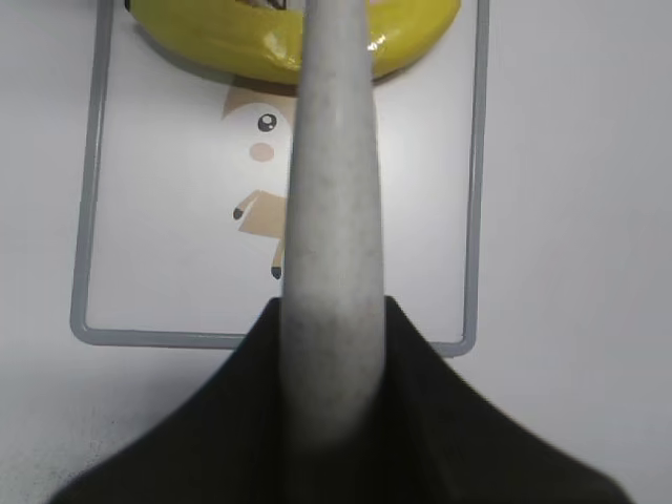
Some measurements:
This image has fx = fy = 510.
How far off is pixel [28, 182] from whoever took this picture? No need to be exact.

28 centimetres

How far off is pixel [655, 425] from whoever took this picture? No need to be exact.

31 centimetres

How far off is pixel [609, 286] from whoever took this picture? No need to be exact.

31 centimetres

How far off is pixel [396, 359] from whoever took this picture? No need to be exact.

9 centimetres

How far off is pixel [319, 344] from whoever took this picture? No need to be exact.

9 centimetres

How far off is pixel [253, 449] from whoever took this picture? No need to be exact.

7 centimetres

